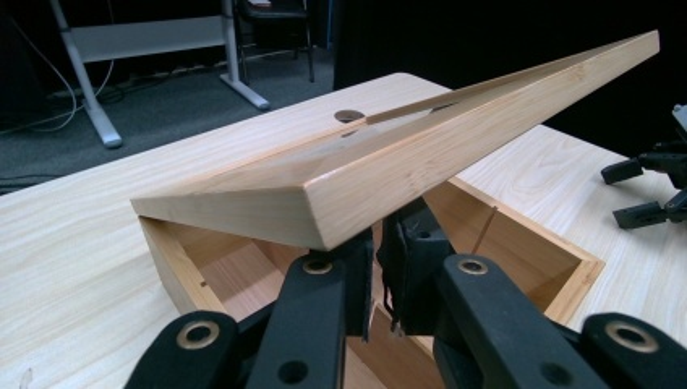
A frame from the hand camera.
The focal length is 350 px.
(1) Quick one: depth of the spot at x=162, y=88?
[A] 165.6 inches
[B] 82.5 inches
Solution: B
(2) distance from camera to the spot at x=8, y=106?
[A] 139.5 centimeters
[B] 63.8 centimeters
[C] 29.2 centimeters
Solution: A
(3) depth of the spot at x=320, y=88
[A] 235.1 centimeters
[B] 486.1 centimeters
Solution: A
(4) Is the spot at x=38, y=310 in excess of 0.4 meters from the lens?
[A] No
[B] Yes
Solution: A
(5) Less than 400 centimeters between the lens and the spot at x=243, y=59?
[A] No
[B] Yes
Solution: B
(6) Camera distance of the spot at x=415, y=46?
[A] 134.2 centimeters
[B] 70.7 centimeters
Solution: A
